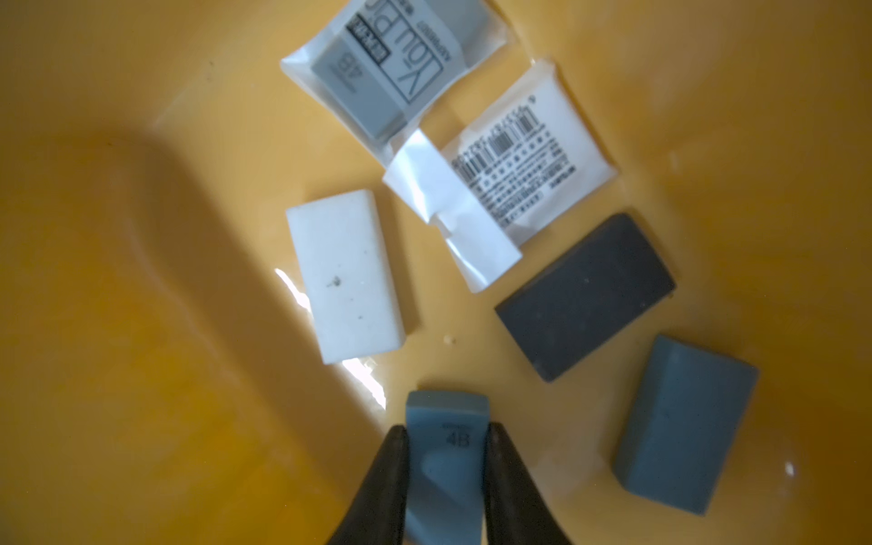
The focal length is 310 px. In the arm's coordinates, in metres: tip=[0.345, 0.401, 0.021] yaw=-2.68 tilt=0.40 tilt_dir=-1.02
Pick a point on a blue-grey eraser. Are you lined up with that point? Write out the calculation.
Blue-grey eraser: at (446, 411)
Going straight down, the gripper lands at: (439, 444)
Error right in the image ≈ 0.002 m
Error up in the image ≈ 0.013 m
Image right, in the arm's axes = (cos(yaw), sin(yaw)) = (cos(-2.68), sin(-2.68)) = (-0.895, -0.445)
Image up, in the arm's axes = (-sin(yaw), cos(yaw)) = (0.445, -0.895)
Move = error right × image right + error up × image up = 0.002 × (-0.895, -0.445) + 0.013 × (0.445, -0.895) = (0.004, -0.013) m
New position = tip + move = (0.345, 0.401) + (0.004, -0.013) = (0.349, 0.388) m
Length of the move = √(0.004² + (-0.013)²) = 0.014 m
Lined up (within 0.02 m)? 0.014 < 0.02, so yes
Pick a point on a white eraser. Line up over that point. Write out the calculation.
White eraser: at (346, 276)
Going straight down, the gripper lands at: (439, 444)
Error right in the image ≈ -0.027 m
Error up in the image ≈ 0.049 m
Image right, in the arm's axes = (cos(yaw), sin(yaw)) = (cos(-2.68), sin(-2.68)) = (-0.895, -0.445)
Image up, in the arm's axes = (-sin(yaw), cos(yaw)) = (0.445, -0.895)
Move = error right × image right + error up × image up = -0.027 × (-0.895, -0.445) + 0.049 × (0.445, -0.895) = (0.046, -0.032) m
New position = tip + move = (0.345, 0.401) + (0.046, -0.032) = (0.391, 0.369) m
Length of the move = √(0.046² + (-0.032)²) = 0.056 m
Lined up before moving (within 0.02 m)? 0.056 ≥ 0.02, so no
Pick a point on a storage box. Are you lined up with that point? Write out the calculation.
Storage box: at (142, 330)
Going straight down, the gripper lands at: (439, 444)
Error right in the image ≈ -0.082 m
Error up in the image ≈ 0.035 m
Image right, in the arm's axes = (cos(yaw), sin(yaw)) = (cos(-2.68), sin(-2.68)) = (-0.895, -0.445)
Image up, in the arm's axes = (-sin(yaw), cos(yaw)) = (0.445, -0.895)
Move = error right × image right + error up × image up = -0.082 × (-0.895, -0.445) + 0.035 × (0.445, -0.895) = (0.089, 0.005) m
New position = tip + move = (0.345, 0.401) + (0.089, 0.005) = (0.434, 0.406) m
Length of the move = √(0.089² + 0.005²) = 0.089 m
Lined up (within 0.02 m)? 0.089 ≥ 0.02, so no
